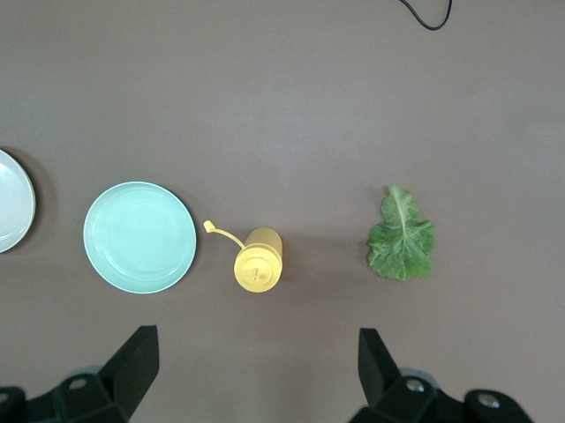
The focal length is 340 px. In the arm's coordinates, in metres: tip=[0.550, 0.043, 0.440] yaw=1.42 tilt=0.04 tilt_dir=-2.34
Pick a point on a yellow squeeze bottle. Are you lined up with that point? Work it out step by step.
Yellow squeeze bottle: at (258, 268)
Spot straight below the gripper: (284, 223)
Gap right in the picture ≈ -0.030 m
Gap up in the picture ≈ -0.037 m
Picture right, in the arm's axes = (cos(yaw), sin(yaw)) = (cos(1.42), sin(1.42)) = (0.150, 0.989)
Picture up, in the arm's axes = (-sin(yaw), cos(yaw)) = (-0.989, 0.150)
Move = gap right * picture right + gap up * picture up = -0.030 * (0.150, 0.989) + (-0.037) * (-0.989, 0.150) = (0.032, -0.035) m
Target = tip + move = (0.550, 0.043) + (0.032, -0.035) = (0.582, 0.008) m
Distance to move = sqrt(0.032^2 + (-0.035)^2) = 0.047 m
Lined up (within 0.02 m)? 0.047 >= 0.02, so no
